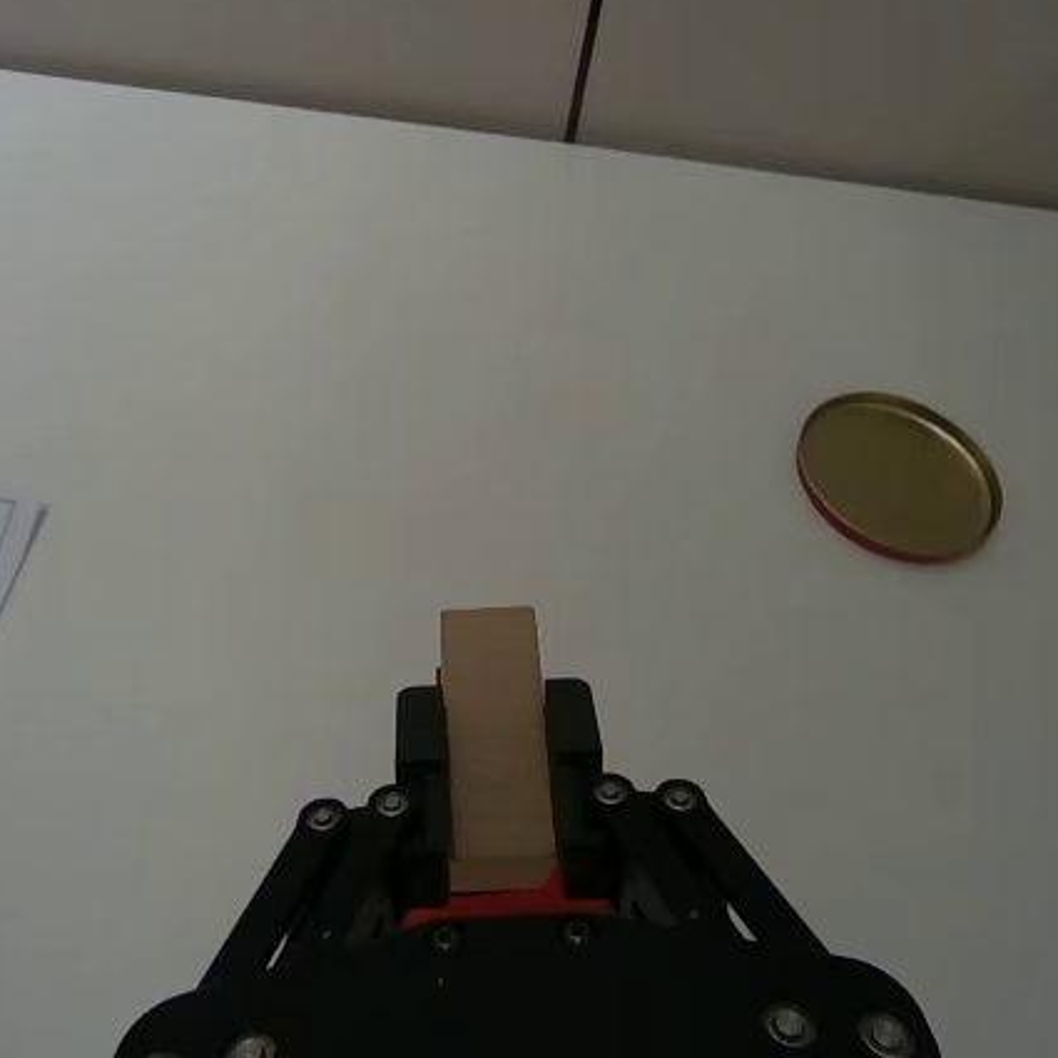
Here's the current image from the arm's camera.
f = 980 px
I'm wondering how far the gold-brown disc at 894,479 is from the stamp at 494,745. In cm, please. ~19.1 centimetres.
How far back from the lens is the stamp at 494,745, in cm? ~15.8 centimetres.
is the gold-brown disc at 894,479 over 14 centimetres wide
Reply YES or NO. NO.
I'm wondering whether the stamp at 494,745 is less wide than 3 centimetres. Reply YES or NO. YES.
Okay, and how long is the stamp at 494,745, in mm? ~46 millimetres.
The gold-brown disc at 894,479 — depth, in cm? ~29.7 centimetres.
